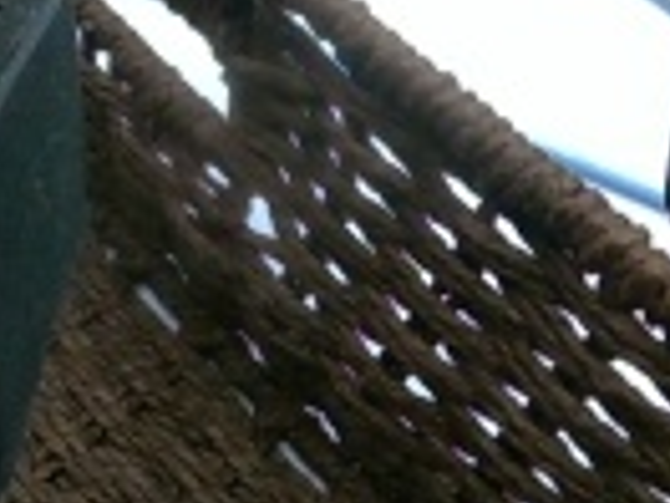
Q1. Is the spot at (195,63) more in the foreground than the spot at (144,190)?
A1. No.

Q2. Quick one: depth of the spot at (621,276)?
A2. 16.1 centimeters.

Q3. How do the spot at (236,241) and the spot at (2,149) compare, which is closer to the camera?
A3. The spot at (2,149).

